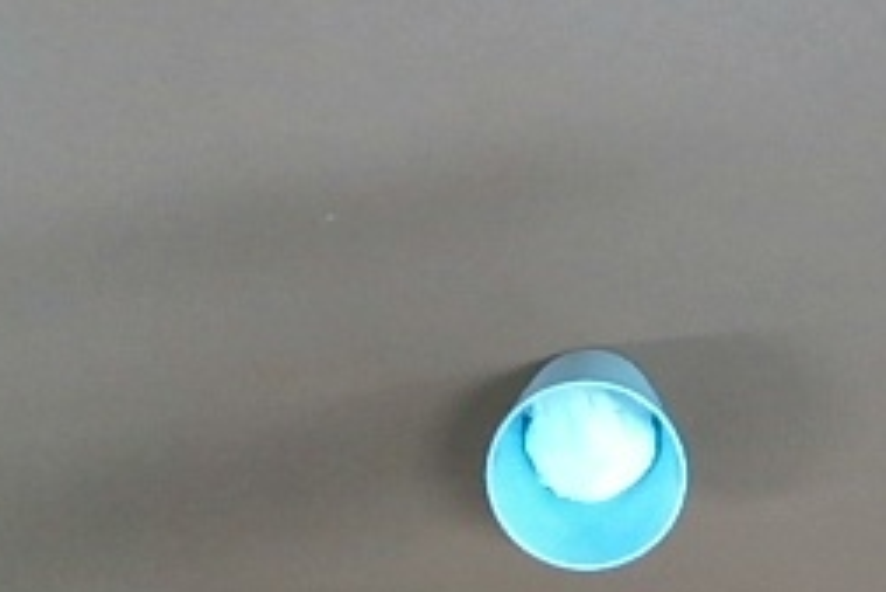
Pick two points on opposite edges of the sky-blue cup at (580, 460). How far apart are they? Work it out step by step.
Physical span ≈ 8.0 cm
Endpoints: (488, 460), (684, 460)
Span in the image = 684 - 488 = 196 px
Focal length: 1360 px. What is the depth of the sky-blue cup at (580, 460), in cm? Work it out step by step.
Distance = focal length · physical span / span in the image = 1360 · 8.0 / 196 = 55.5 cm
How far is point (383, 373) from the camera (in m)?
0.594
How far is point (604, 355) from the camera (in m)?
0.591
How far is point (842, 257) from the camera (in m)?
0.581
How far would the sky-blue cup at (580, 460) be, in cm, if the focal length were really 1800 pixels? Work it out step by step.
Distance = focal length · physical span / span in the image = 1800 · 8.0 / 196 = 73.5 cm
